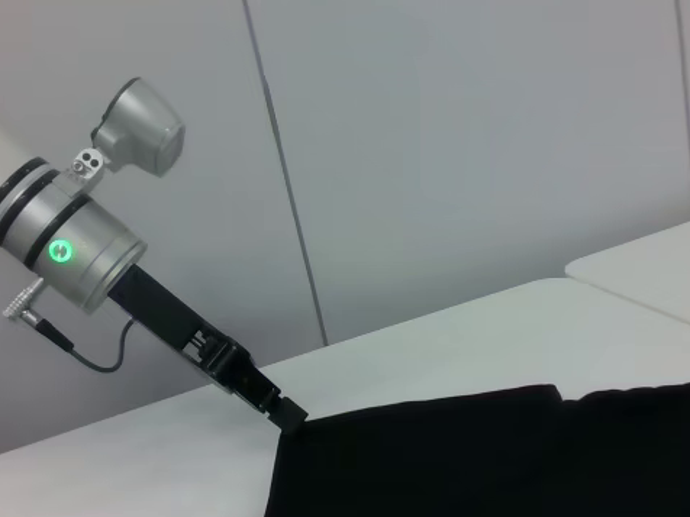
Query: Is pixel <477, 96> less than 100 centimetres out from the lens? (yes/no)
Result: yes
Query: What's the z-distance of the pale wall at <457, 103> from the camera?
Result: approximately 80.6 centimetres
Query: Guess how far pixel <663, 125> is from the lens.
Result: approximately 86.1 centimetres
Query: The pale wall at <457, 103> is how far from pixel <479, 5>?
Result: approximately 8.7 centimetres
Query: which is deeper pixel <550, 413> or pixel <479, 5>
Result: pixel <479, 5>
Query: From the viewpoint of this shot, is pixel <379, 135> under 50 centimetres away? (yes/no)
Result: no
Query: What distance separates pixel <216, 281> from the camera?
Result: approximately 79.9 centimetres
